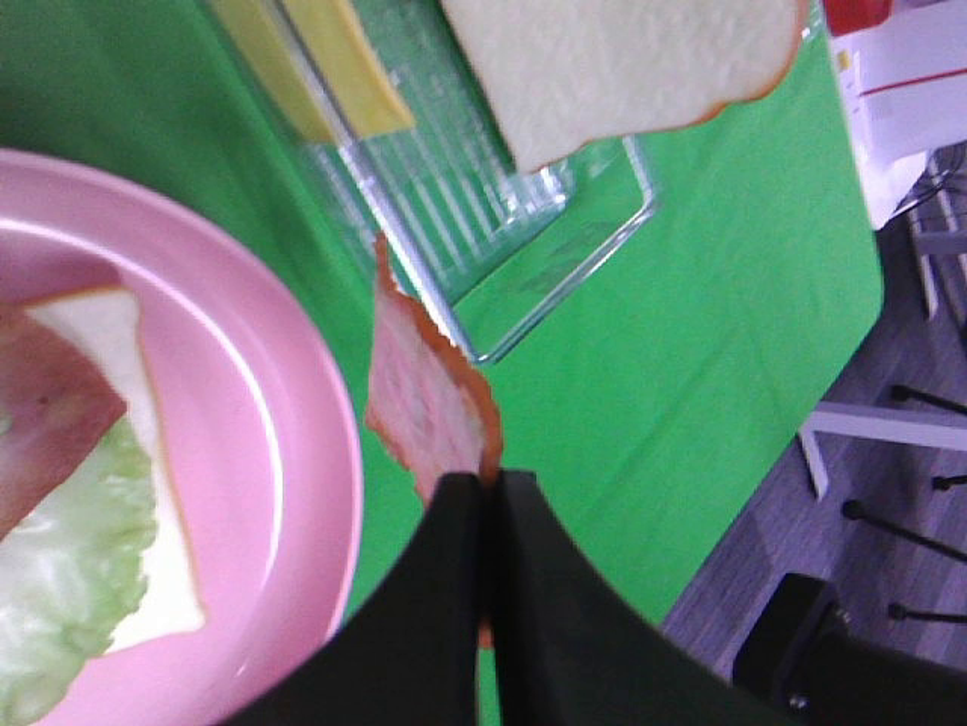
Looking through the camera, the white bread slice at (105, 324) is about 209 mm away.
